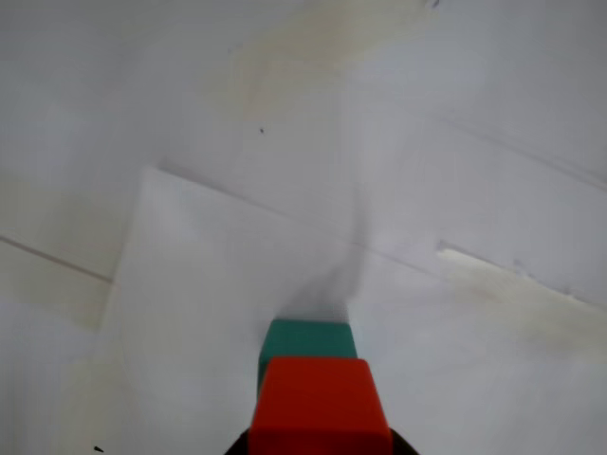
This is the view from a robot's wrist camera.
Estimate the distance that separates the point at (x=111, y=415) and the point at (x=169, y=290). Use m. ~0.087 metres
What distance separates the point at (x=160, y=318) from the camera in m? ~0.202 metres
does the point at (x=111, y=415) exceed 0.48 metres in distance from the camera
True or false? False
